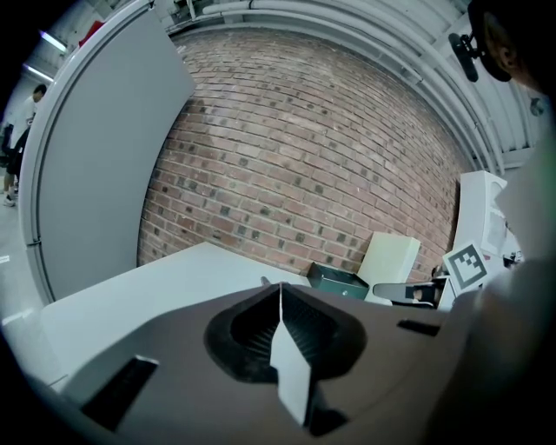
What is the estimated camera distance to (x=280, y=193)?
0.57 meters

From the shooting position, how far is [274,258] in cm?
58.6

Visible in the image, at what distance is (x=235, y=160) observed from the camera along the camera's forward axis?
55.1cm

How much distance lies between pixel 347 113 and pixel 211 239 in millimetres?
974

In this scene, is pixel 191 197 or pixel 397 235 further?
pixel 191 197

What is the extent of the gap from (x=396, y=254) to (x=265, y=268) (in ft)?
1.76

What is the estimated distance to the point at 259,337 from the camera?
69 mm

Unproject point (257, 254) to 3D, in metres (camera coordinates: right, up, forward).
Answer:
(-0.100, -0.150, 0.581)

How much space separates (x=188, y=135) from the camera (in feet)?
1.74

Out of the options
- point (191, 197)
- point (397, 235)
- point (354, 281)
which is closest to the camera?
point (397, 235)

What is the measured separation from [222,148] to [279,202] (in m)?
0.38

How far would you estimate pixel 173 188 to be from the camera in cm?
54.4

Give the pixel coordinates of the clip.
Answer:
(263, 281)

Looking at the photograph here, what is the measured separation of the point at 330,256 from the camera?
597mm

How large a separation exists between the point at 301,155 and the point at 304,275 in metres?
0.56

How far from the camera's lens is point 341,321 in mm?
49

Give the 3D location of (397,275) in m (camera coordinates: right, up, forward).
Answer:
(0.431, -0.197, 0.363)

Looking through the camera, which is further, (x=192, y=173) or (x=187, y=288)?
(x=192, y=173)
